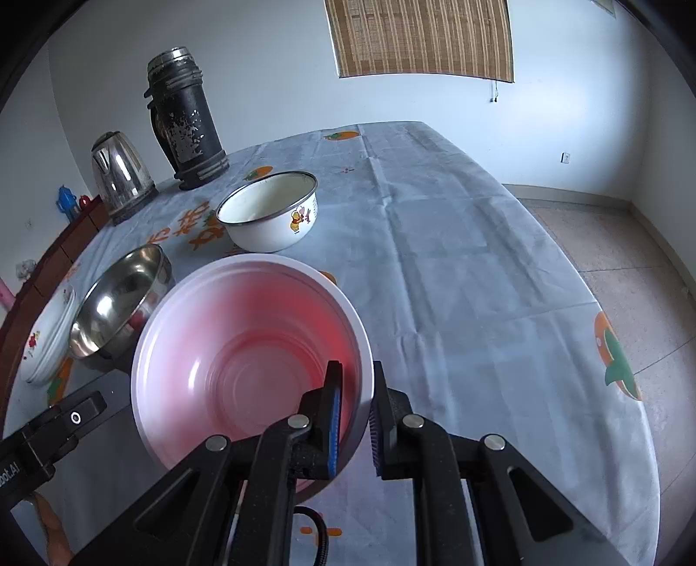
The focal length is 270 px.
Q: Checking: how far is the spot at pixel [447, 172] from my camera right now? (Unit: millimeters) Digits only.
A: 330
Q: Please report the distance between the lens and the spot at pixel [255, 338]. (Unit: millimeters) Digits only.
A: 149
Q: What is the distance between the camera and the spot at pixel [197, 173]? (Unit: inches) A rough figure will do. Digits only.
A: 18
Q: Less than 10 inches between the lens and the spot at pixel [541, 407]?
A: Yes
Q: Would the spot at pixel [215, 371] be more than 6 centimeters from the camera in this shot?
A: Yes
